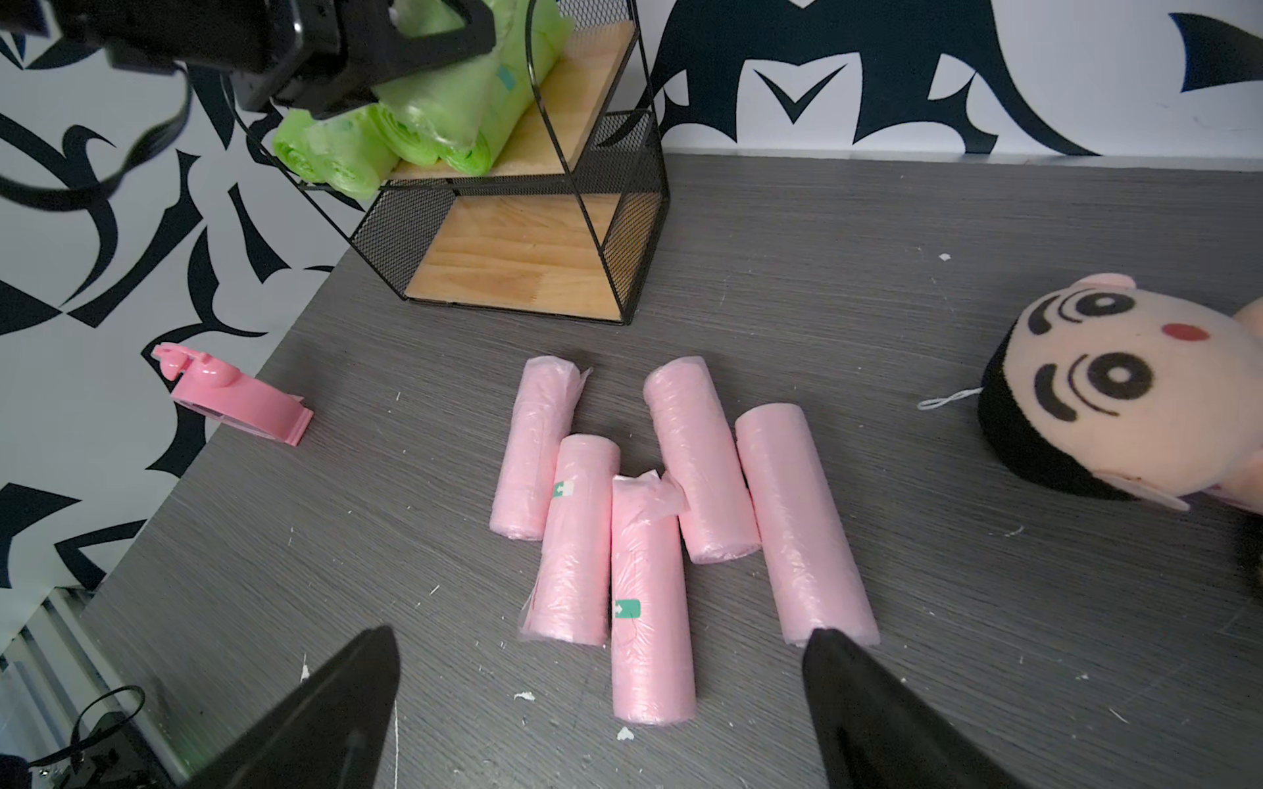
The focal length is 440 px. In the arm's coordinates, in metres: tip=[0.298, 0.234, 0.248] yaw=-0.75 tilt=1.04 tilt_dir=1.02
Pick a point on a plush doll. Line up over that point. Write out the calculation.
Plush doll: pixel (1120, 401)
Spot straight below the gripper: (723, 674)
Error right in the image: about 0.207 m
Error up in the image: about 0.104 m
Image right, in the arm's axes = (cos(yaw), sin(yaw)) = (cos(-0.75), sin(-0.75)) = (0.732, -0.682)
Image up, in the arm's axes = (-sin(yaw), cos(yaw)) = (0.682, 0.732)
Move = error right * image right + error up * image up = 0.207 * (0.732, -0.682) + 0.104 * (0.682, 0.732) = (0.222, -0.065) m
New position = tip + move = (0.298, 0.234) + (0.222, -0.065) = (0.520, 0.169) m
Distance to move = sqrt(0.222^2 + (-0.065)^2) = 0.231 m
Lined up before the move (within 0.02 m)? 0.231 >= 0.02, so no
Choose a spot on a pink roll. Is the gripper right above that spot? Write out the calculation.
Pink roll: pixel (813, 573)
Spot straight below the gripper: (723, 674)
Error right in the image: about 0.060 m
Error up in the image: about 0.047 m
Image right, in the arm's axes = (cos(yaw), sin(yaw)) = (cos(-0.75), sin(-0.75)) = (0.732, -0.682)
Image up, in the arm's axes = (-sin(yaw), cos(yaw)) = (0.682, 0.732)
Move = error right * image right + error up * image up = 0.060 * (0.732, -0.682) + 0.047 * (0.682, 0.732) = (0.076, -0.007) m
New position = tip + move = (0.298, 0.234) + (0.076, -0.007) = (0.374, 0.227) m
Distance to move = sqrt(0.076^2 + (-0.007)^2) = 0.076 m
Lined up (within 0.02 m)? 0.076 >= 0.02, so no
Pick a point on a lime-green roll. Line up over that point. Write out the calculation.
Lime-green roll: pixel (291, 149)
Spot straight below the gripper: (723, 674)
Error right in the image: about -0.272 m
Error up in the image: about 0.330 m
Image right, in the arm's axes = (cos(yaw), sin(yaw)) = (cos(-0.75), sin(-0.75)) = (0.732, -0.682)
Image up, in the arm's axes = (-sin(yaw), cos(yaw)) = (0.682, 0.732)
Move = error right * image right + error up * image up = -0.272 * (0.732, -0.682) + 0.330 * (0.682, 0.732) = (0.026, 0.427) m
New position = tip + move = (0.298, 0.234) + (0.026, 0.427) = (0.324, 0.661) m
Distance to move = sqrt(0.026^2 + 0.427^2) = 0.428 m
Lined up before the move (within 0.02 m)? 0.428 >= 0.02, so no
